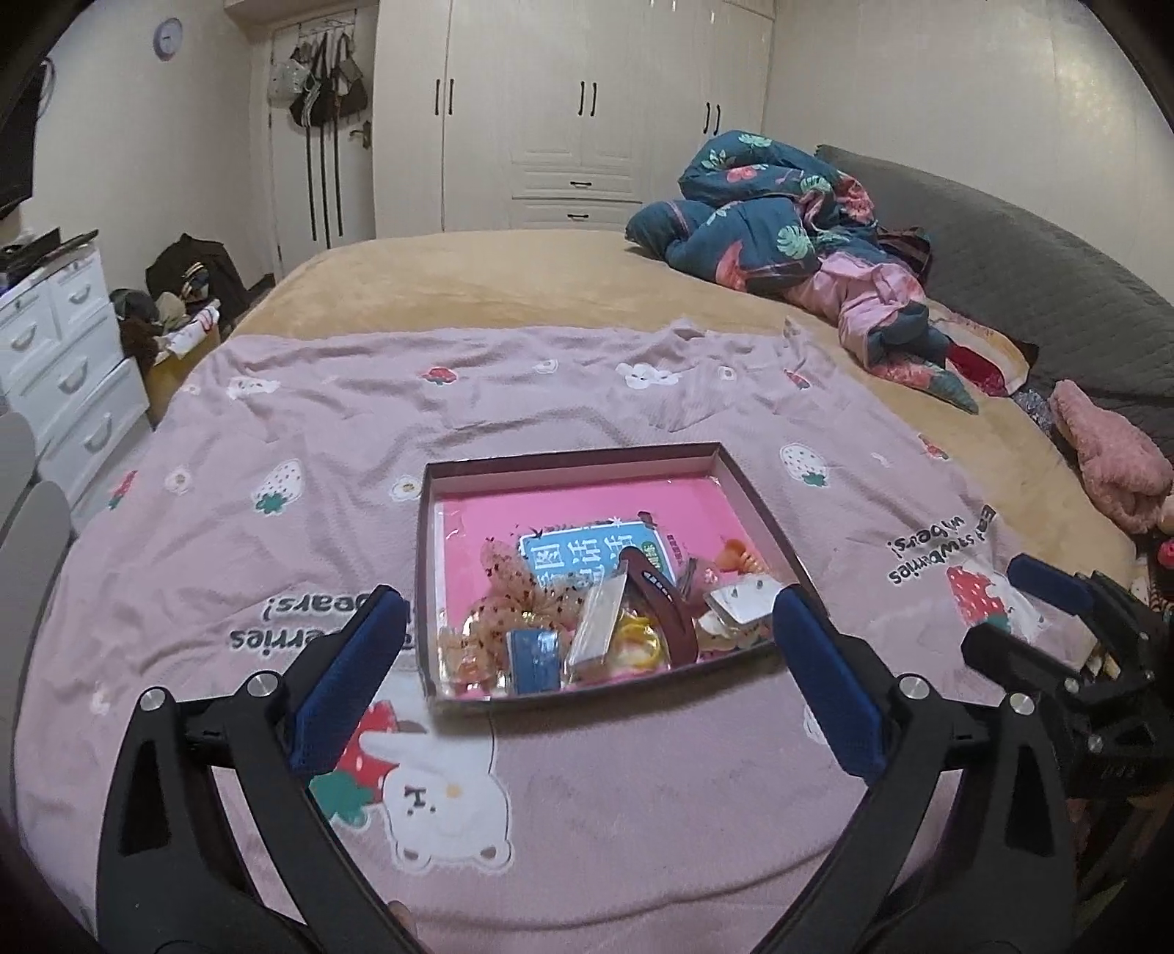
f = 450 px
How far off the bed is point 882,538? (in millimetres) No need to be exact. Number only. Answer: 0
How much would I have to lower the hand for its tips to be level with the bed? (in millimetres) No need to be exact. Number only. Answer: 187
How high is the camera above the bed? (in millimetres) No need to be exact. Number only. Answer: 298
